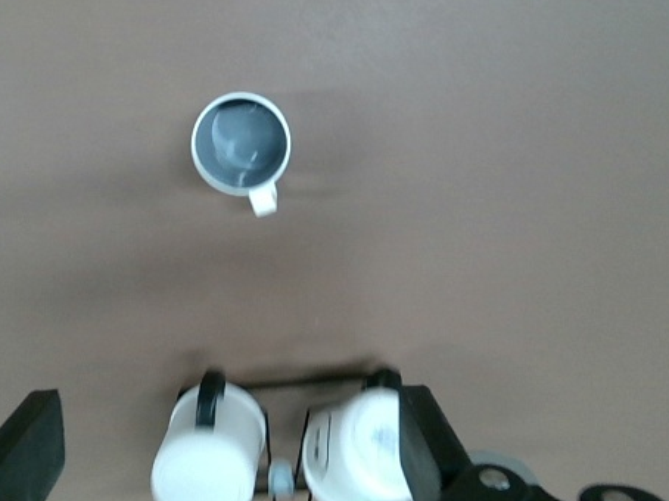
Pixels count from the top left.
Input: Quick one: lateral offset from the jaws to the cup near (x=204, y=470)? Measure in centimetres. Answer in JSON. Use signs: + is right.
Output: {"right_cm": -3.9}
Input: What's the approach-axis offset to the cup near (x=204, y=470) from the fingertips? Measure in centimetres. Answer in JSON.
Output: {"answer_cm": 27.6}
